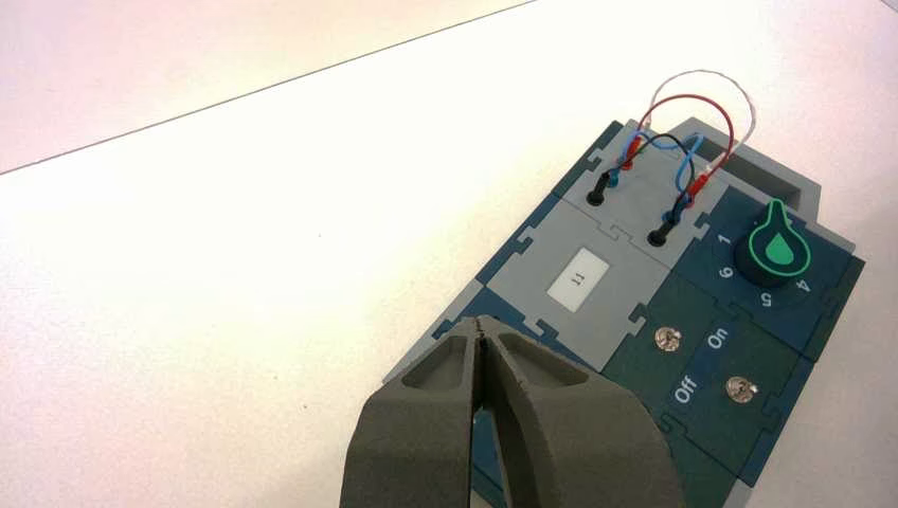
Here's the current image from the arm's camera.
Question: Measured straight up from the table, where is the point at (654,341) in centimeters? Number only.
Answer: 8.8

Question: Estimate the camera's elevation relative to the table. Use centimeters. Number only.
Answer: 40.9

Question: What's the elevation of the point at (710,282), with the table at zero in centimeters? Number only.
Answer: 8.8

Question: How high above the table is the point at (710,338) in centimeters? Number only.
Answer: 8.8

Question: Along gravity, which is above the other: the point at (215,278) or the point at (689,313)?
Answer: point at (689,313)

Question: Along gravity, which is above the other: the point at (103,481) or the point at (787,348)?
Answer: point at (787,348)

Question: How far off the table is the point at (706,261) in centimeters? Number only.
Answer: 8.8

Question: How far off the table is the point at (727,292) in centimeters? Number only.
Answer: 8.8

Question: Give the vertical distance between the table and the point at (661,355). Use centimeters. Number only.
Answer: 8.8

